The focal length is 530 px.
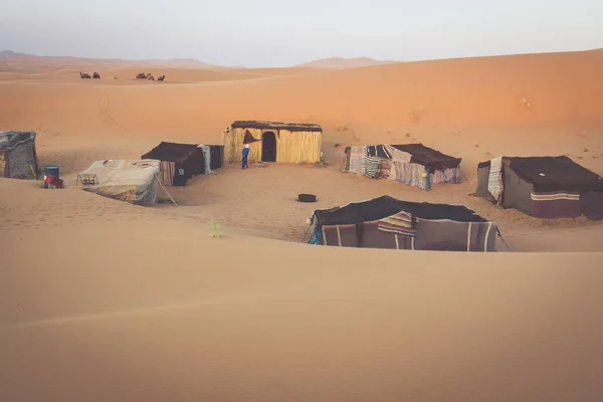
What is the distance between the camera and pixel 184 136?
30.2 m

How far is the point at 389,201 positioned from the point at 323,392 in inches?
351

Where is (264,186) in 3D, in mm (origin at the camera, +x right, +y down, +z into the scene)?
(-1362, -541, 19719)

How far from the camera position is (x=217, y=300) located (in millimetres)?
5859

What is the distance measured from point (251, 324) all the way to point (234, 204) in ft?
38.9

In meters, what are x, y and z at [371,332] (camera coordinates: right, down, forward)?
(0.64, 1.21, 4.88)

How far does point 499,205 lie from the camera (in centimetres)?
1728

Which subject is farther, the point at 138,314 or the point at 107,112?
the point at 107,112

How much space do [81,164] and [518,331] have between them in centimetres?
2168

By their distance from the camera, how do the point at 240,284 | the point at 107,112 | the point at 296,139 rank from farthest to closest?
the point at 107,112 > the point at 296,139 > the point at 240,284

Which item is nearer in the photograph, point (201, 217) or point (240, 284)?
point (240, 284)

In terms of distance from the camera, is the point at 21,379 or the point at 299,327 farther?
the point at 299,327

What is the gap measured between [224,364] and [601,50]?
4636 cm

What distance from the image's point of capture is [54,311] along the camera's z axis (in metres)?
5.58

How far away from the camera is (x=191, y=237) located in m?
9.30

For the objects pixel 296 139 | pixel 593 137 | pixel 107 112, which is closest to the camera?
pixel 296 139

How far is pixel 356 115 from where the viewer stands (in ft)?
109

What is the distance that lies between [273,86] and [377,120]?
30.5ft

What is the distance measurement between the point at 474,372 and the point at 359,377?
897 millimetres

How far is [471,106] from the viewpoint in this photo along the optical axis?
3341cm

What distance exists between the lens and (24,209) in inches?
440

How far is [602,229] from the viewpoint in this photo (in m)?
14.0

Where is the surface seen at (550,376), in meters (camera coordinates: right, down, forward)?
(1.87, 1.32, 3.98)
